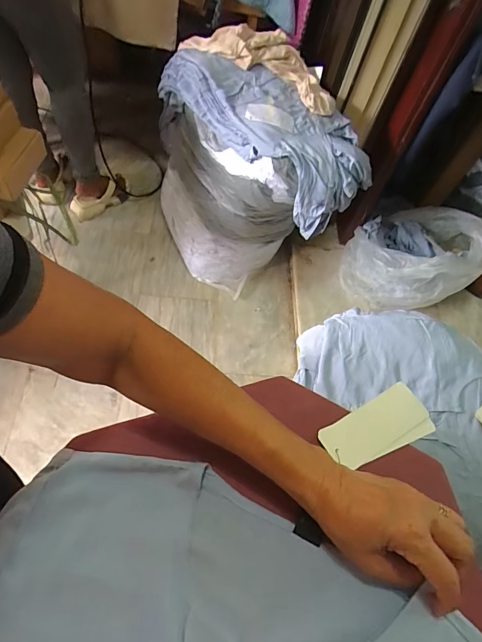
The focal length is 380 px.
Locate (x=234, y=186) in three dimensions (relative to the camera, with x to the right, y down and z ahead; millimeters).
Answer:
(-19, -411, 1146)

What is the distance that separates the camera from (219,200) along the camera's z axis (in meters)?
1.238

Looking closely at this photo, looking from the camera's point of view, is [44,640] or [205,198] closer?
[44,640]

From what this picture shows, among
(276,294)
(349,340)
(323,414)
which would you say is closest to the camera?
(323,414)

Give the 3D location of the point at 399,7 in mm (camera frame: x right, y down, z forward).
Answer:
(453, -895, 1072)

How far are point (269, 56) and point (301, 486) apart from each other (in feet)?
4.204

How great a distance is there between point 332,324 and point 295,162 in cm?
54.2

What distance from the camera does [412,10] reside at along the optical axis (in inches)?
42.52

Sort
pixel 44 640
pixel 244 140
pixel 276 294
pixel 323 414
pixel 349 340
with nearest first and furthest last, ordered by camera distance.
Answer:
1. pixel 44 640
2. pixel 323 414
3. pixel 349 340
4. pixel 244 140
5. pixel 276 294

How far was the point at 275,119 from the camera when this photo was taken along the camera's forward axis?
1078 millimetres

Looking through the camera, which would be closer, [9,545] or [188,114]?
[9,545]

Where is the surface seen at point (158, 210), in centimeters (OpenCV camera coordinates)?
(-36.4, -48.7, 165.1)

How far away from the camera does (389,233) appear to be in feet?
5.509

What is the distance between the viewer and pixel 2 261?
0.208 m

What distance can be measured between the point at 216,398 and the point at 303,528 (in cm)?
13.9

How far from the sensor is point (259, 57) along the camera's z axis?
1.158 m

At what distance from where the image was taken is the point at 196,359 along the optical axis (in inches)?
13.25

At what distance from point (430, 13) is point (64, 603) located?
1.529 m

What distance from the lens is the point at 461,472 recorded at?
1.765 feet

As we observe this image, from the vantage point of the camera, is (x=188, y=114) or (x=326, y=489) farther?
(x=188, y=114)

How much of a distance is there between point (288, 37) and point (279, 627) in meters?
1.536

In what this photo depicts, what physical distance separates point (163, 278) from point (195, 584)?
126.4 cm

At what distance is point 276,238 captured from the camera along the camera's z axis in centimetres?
145.5
